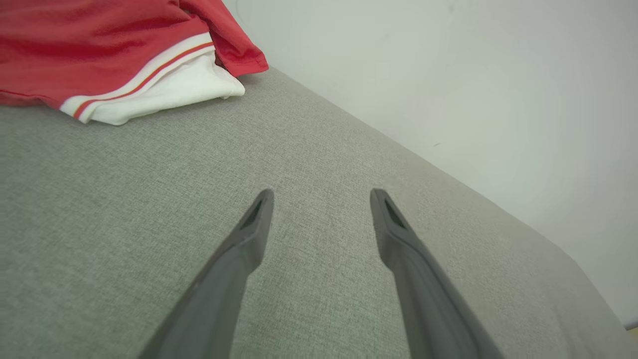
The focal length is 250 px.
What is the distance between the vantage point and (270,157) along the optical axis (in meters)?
0.22

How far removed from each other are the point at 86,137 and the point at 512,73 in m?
0.70

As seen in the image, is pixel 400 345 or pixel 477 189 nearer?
pixel 400 345

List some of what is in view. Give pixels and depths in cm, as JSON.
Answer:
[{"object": "garment", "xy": [114, 55], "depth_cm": 19.2}]

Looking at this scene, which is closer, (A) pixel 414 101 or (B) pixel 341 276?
(B) pixel 341 276

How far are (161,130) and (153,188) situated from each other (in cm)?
5.7

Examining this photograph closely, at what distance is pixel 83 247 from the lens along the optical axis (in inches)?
4.87

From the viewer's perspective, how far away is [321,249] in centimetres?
18.3

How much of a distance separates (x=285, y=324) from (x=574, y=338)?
0.36 m

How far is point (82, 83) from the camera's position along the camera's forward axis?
17.4cm

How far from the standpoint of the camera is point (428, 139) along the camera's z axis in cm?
61.2

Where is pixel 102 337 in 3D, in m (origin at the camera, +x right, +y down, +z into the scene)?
(-0.101, 0.078, 0.107)

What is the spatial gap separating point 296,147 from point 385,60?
395 millimetres

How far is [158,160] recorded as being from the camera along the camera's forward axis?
172 mm

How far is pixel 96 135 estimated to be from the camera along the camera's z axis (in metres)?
0.16

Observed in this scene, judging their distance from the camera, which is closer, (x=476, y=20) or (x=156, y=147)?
(x=156, y=147)

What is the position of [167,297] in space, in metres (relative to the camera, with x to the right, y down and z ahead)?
(-0.080, 0.067, 0.126)

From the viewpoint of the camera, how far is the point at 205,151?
0.20 meters
